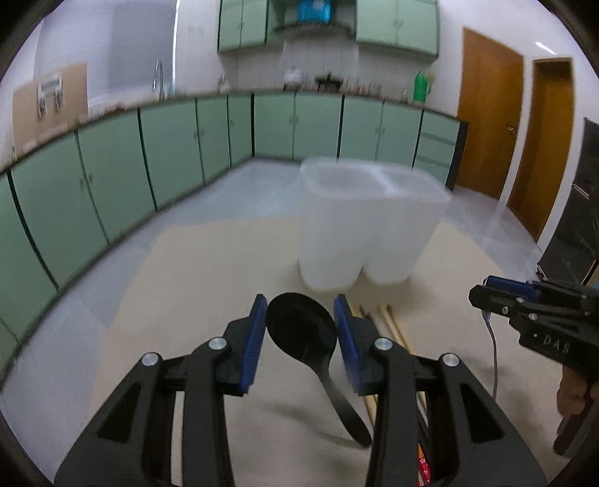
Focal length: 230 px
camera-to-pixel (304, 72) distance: 2.08 metres
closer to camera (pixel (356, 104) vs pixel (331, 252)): pixel (331, 252)
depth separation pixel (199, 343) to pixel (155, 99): 1.18 metres
